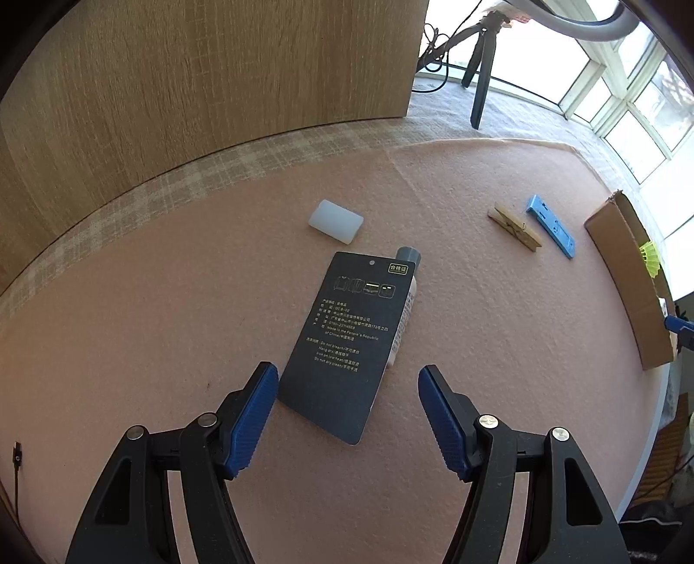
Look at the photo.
- With columns numbered from the right edge, is the column shift that would bring the wooden clothespin to the centre positive or negative?
- Positive.
- If a printer prints this photo starting from its bottom edge, which of the white translucent block at <336, 221> or the dark card tag at <343, 343> gets printed first?
- The dark card tag.
- Starting at the grey cap at <410, 254> in the picture, which horizontal direction leads away from the wooden clothespin, right or left?
- Left.
- Towing the dark card tag at <343, 343> and the wooden clothespin away from the lens together, is the dark card tag at <343, 343> the trailing one?
- Yes.
- With x increasing rightward, is the step dx from the blue plastic stand at <551, 226> to the image centre positive?
- No.
- Does reaching the dark card tag at <343, 343> with the camera take a longer move than reaching the wooden clothespin?
- No.
